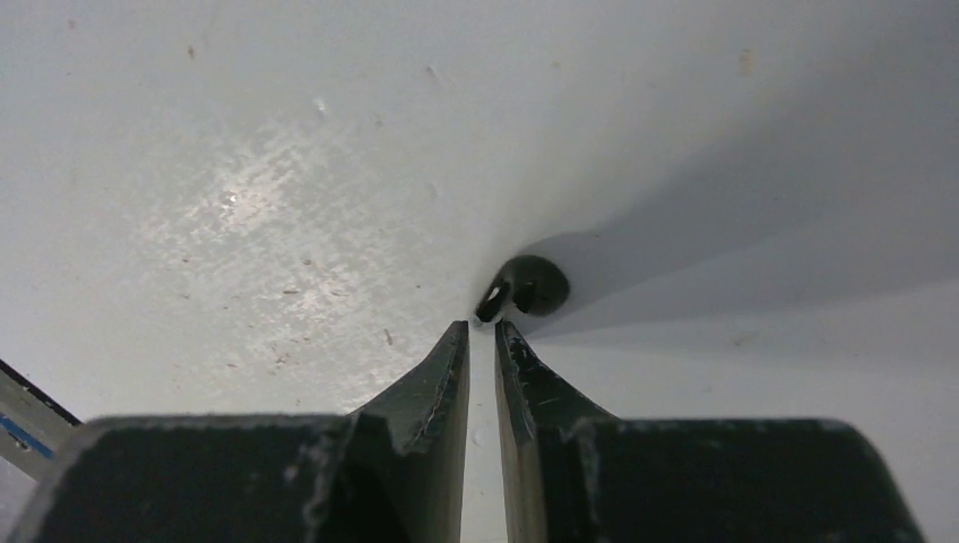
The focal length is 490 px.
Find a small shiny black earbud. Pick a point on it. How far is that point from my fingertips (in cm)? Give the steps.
Where the fingertips would meet: pixel (481, 329), depth ≈ 14.9 cm
Small shiny black earbud: pixel (530, 283), depth ≈ 13.1 cm
Ahead = object depth - fingertip depth = 13.1 - 14.9 = -1.8 cm
Right of the fingertips ≈ 1.3 cm
Down from the fingertips ≈ -1.5 cm
Straight-line distance = √(ahead² + right² + down²) = √((-1.8)² + 1.3² + (-1.5)²) = 2.7 cm
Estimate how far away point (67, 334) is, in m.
0.227
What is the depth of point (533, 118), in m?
0.110
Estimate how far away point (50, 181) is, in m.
0.168
